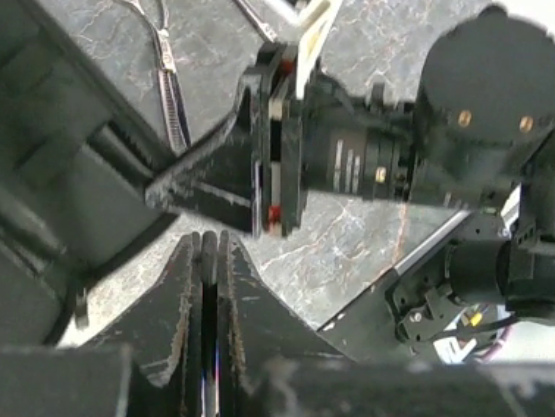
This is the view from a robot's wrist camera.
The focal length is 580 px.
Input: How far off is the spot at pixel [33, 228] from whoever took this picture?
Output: About 34.6 cm
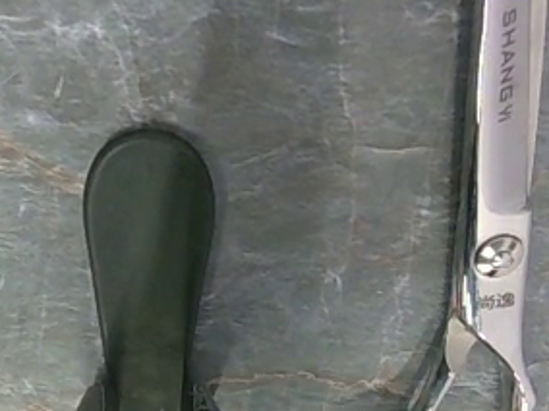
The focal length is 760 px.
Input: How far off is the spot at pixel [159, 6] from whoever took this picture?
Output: About 11.0 cm
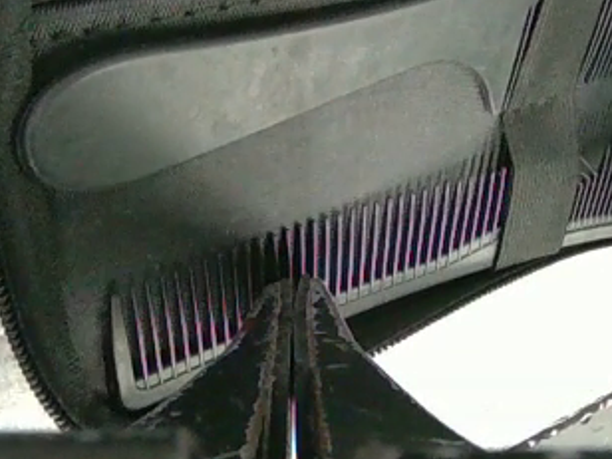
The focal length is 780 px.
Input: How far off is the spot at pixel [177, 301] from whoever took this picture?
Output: About 14.0 cm
